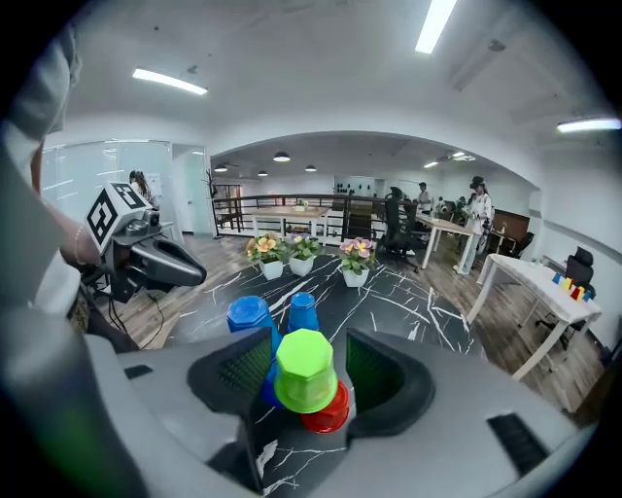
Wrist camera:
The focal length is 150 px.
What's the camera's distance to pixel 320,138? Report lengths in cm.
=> 311.8 cm
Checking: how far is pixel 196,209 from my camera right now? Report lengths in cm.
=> 305.1 cm
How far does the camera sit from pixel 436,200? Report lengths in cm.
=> 359.8 cm
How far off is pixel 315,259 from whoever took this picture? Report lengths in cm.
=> 65.2 cm
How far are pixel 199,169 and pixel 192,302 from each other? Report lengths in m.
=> 3.715 m
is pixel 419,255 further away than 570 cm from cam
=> no
